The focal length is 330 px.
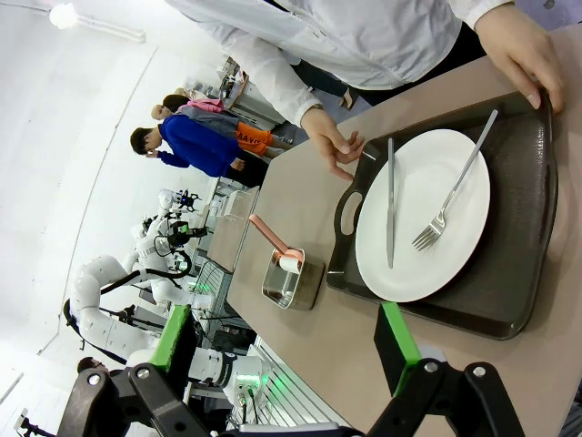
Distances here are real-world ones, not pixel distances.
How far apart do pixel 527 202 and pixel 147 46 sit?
539.0cm

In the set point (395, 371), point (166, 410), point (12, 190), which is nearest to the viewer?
point (166, 410)

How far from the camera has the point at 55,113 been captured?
3.724 meters

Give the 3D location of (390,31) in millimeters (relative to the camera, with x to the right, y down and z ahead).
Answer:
(179, -349, 511)

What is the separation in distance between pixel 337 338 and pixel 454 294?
244mm

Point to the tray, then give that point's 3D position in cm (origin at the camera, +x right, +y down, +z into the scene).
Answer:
(523, 264), at (24.6, 4.3, 29.0)

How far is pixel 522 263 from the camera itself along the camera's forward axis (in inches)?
11.44

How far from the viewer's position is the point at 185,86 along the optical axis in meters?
4.552

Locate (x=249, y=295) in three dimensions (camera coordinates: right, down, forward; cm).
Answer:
(-13.3, 22.4, 101.7)

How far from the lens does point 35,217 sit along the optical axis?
3685mm

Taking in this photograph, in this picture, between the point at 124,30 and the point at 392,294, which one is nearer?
the point at 392,294

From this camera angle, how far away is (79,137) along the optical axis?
3.916 meters

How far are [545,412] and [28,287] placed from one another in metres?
5.394

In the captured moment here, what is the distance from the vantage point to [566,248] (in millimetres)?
248

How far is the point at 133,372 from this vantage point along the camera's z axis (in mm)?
94

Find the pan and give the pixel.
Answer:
(293,281)

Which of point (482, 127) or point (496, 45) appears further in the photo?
point (482, 127)

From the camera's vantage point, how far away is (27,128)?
354.4 cm

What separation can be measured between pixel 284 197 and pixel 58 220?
14.161 feet
